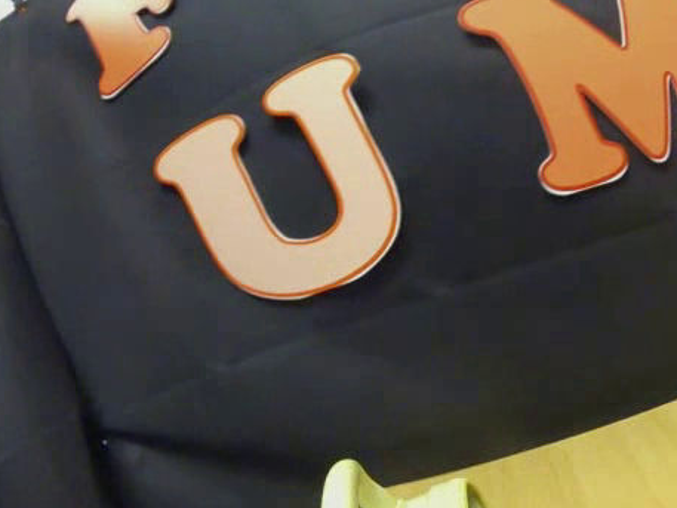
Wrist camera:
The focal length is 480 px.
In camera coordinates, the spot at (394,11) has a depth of 589 mm.
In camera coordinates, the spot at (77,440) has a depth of 662 mm.
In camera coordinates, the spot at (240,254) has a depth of 700 mm.
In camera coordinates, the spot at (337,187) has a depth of 645 mm.
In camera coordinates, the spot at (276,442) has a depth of 730 mm.
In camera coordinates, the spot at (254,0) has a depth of 632 mm.
